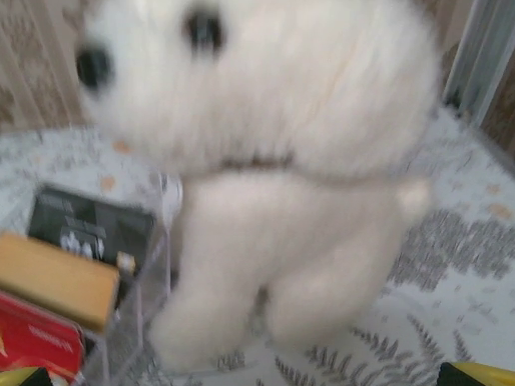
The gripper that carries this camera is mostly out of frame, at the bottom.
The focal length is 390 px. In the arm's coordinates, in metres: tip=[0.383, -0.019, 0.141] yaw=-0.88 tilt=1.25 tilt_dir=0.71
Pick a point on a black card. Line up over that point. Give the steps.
Black card: at (89, 230)
Spot straight below the gripper: below the picture
Error right in the picture ≈ -0.091 m
Error up in the picture ≈ 0.122 m
Picture right, in the arm's axes = (cos(yaw), sin(yaw)) = (cos(-0.88), sin(-0.88)) = (0.637, -0.771)
Picture up, in the arm's axes = (-sin(yaw), cos(yaw)) = (0.771, 0.637)
Move = error right · picture right + error up · picture up = -0.091 · (0.637, -0.771) + 0.122 · (0.771, 0.637) = (0.036, 0.148) m
New position = tip + move = (0.383, -0.019) + (0.036, 0.148) = (0.419, 0.129) m
Length of the move = √(0.036² + 0.148²) = 0.152 m
Lined up to begin with (within 0.02 m)? 0.152 ≥ 0.02, so no
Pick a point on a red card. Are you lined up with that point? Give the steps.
Red card: at (16, 330)
Spot straight below the gripper: below the picture
Error right in the picture ≈ -0.119 m
Error up in the picture ≈ 0.067 m
Picture right, in the arm's axes = (cos(yaw), sin(yaw)) = (cos(-0.88), sin(-0.88)) = (0.637, -0.771)
Picture up, in the arm's axes = (-sin(yaw), cos(yaw)) = (0.771, 0.637)
Move = error right · picture right + error up · picture up = -0.119 · (0.637, -0.771) + 0.067 · (0.771, 0.637) = (-0.024, 0.134) m
New position = tip + move = (0.383, -0.019) + (-0.024, 0.134) = (0.359, 0.115) m
Length of the move = √((-0.024)² + 0.134²) = 0.136 m
Lined up (within 0.02 m)? 0.136 ≥ 0.02, so no
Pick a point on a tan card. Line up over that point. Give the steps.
Tan card: at (54, 281)
Spot straight below the gripper: below the picture
Error right in the picture ≈ -0.102 m
Error up in the picture ≈ 0.090 m
Picture right, in the arm's axes = (cos(yaw), sin(yaw)) = (cos(-0.88), sin(-0.88)) = (0.637, -0.771)
Picture up, in the arm's axes = (-sin(yaw), cos(yaw)) = (0.771, 0.637)
Move = error right · picture right + error up · picture up = -0.102 · (0.637, -0.771) + 0.090 · (0.771, 0.637) = (0.004, 0.136) m
New position = tip + move = (0.383, -0.019) + (0.004, 0.136) = (0.387, 0.117) m
Length of the move = √(0.004² + 0.136²) = 0.136 m
Lined up to begin with (within 0.02 m)? 0.136 ≥ 0.02, so no
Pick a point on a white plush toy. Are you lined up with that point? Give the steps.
White plush toy: at (270, 145)
Spot straight below the gripper: below the picture
Error right in the picture ≈ 0.011 m
Error up in the picture ≈ 0.083 m
Picture right, in the arm's axes = (cos(yaw), sin(yaw)) = (cos(-0.88), sin(-0.88)) = (0.637, -0.771)
Picture up, in the arm's axes = (-sin(yaw), cos(yaw)) = (0.771, 0.637)
Move = error right · picture right + error up · picture up = 0.011 · (0.637, -0.771) + 0.083 · (0.771, 0.637) = (0.071, 0.044) m
New position = tip + move = (0.383, -0.019) + (0.071, 0.044) = (0.454, 0.025) m
Length of the move = √(0.071² + 0.044²) = 0.084 m
Lined up (within 0.02 m)? 0.084 ≥ 0.02, so no
